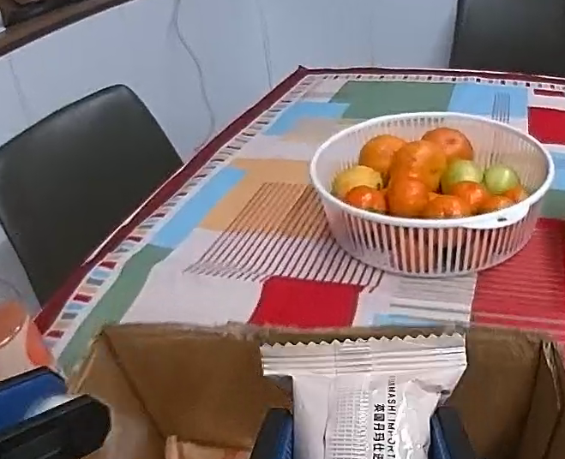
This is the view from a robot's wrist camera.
Compared with the point at (296, 366), is the point at (525, 32) farther from the camera?
Answer: Yes
Give me the depth of the point at (3, 109).
Answer: 39.6 inches
the depth at the point at (55, 297)?
Answer: 22.1 inches
What's the distance to the point at (36, 219) from the camera position?
Answer: 32.0 inches
Estimate the extra distance from the camera to the point at (207, 35) compared with the point at (217, 329).
Answer: 55.6 inches
Calculate the distance from the point at (217, 329) to the point at (207, 35).
Answer: 62.6 inches
